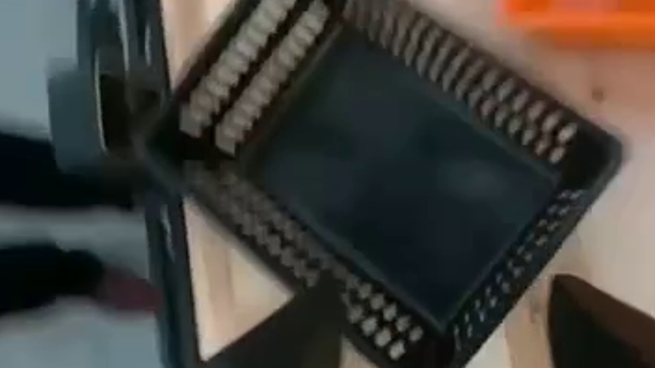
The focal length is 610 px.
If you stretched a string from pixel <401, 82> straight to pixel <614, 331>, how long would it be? 21.8cm
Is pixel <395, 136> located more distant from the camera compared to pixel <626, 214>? Yes
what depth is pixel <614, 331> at 7.7cm
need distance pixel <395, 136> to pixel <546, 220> 8.0cm
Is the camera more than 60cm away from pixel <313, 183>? No
